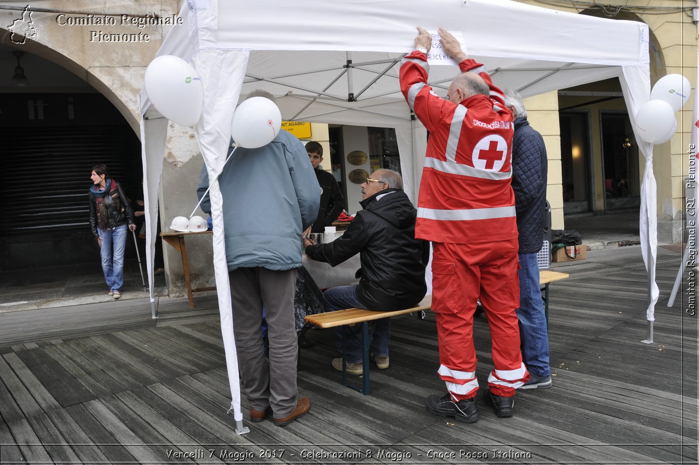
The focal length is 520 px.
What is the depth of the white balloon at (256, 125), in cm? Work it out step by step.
Opposite edges: (256, 96), (256, 148)
Real size ≈ 27.7 cm
Size in pixels = 148 − 96 = 52 px
Distance from the camera = focal length × real size / size in pixels = 520 × 27.7 / 52 = 277.0 cm
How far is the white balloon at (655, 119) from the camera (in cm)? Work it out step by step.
Opposite edges: (655, 99), (655, 144)
Real size ≈ 33.9 cm
Size in pixels = 144 − 99 = 45 px
Distance from the camera = focal length × real size / size in pixels = 520 × 33.9 / 45 = 391.7 cm
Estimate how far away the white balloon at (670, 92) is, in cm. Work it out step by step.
Opposite edges: (655, 82), (688, 99)
Real size ≈ 29.6 cm
Size in pixels = √((688 − 655)² + (99 − 82)²) = 37 px
Distance from the camera = focal length × real size / size in pixels = 520 × 29.6 / 37 = 416.0 cm
